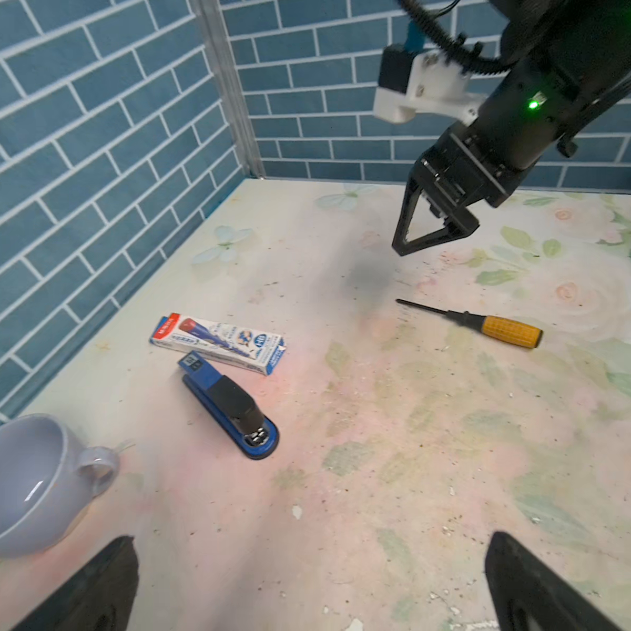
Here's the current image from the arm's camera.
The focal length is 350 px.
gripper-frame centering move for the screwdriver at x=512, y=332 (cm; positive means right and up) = +22.2, -7.5
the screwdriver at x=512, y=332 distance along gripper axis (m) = 0.277
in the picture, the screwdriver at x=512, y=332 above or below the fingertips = above
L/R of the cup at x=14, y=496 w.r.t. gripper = left
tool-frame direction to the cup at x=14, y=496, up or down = down
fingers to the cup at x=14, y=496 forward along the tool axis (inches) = 7.7
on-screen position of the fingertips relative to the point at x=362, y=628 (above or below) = above
